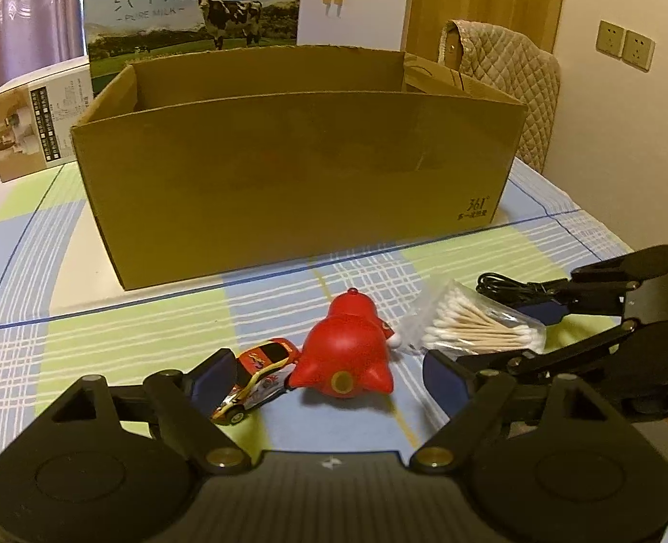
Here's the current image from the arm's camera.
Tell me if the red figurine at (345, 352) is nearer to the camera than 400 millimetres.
yep
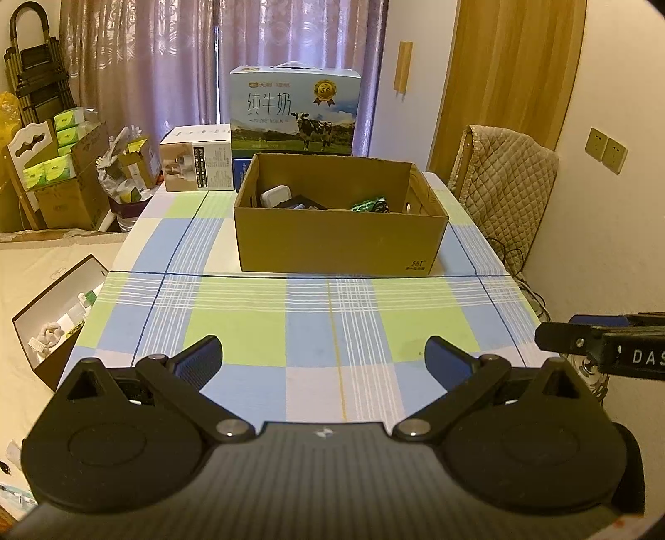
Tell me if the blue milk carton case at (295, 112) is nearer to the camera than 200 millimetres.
nope
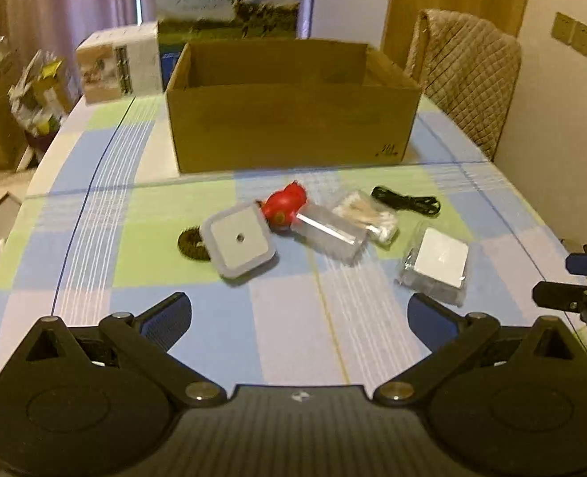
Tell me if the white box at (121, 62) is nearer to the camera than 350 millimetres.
nope
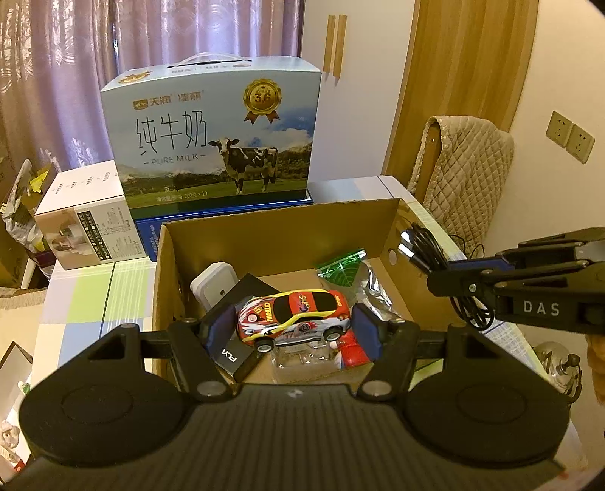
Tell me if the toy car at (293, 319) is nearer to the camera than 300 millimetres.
yep
